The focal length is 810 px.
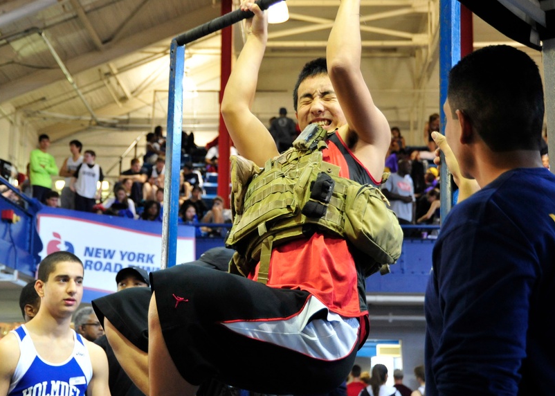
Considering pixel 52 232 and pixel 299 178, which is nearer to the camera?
pixel 299 178

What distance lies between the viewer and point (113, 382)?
14.2 feet

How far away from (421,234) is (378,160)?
38.2ft

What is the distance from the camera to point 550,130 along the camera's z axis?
7.45 ft

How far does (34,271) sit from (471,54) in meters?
11.5

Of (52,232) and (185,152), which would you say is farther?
(185,152)

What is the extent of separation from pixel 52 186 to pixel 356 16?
50.8 feet

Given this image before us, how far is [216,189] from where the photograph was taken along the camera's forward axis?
17854 mm

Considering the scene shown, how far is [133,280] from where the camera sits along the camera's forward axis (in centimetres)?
428

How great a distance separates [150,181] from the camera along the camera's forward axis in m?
15.9

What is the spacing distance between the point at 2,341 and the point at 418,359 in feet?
42.2

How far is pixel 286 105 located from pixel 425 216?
8551 mm

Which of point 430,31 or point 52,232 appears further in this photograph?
point 430,31

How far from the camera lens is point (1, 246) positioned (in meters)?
11.5

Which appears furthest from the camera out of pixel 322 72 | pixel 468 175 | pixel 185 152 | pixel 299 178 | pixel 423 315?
pixel 185 152

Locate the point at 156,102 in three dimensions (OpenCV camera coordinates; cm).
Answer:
(-330, -260, 2207)

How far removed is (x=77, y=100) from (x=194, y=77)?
314 cm

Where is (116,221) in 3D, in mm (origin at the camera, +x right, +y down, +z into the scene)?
(-2339, 337, 11771)

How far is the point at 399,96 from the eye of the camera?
2111 cm

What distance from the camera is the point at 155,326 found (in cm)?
178

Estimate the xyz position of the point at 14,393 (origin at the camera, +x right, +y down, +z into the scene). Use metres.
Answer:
(-1.11, 0.83, 3.43)

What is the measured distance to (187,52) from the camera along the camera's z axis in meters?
20.6

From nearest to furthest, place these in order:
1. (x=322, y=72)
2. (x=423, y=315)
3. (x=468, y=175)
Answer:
(x=468, y=175) → (x=322, y=72) → (x=423, y=315)
